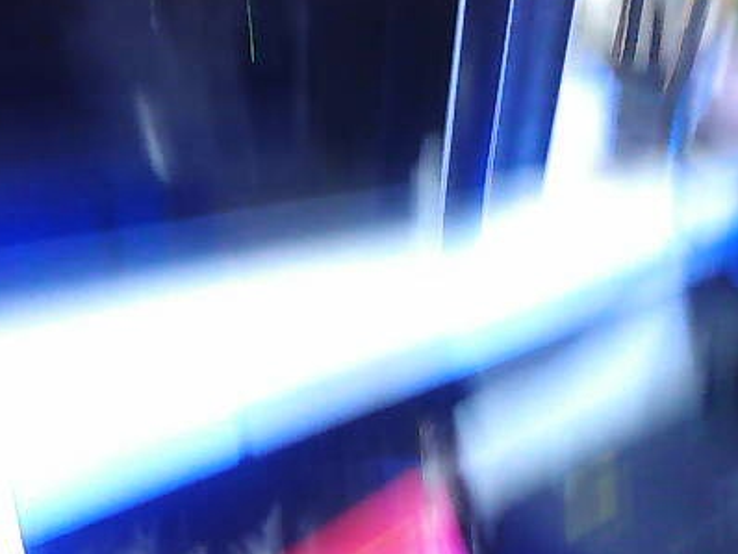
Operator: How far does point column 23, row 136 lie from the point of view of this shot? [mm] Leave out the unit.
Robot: 418
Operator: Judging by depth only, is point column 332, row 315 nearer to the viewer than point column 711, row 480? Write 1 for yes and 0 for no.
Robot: 1
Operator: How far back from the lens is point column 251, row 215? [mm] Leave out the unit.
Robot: 495
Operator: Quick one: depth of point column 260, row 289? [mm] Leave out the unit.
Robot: 476
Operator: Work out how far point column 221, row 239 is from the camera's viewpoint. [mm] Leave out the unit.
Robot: 487
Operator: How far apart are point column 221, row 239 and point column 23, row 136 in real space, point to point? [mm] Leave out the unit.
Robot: 116
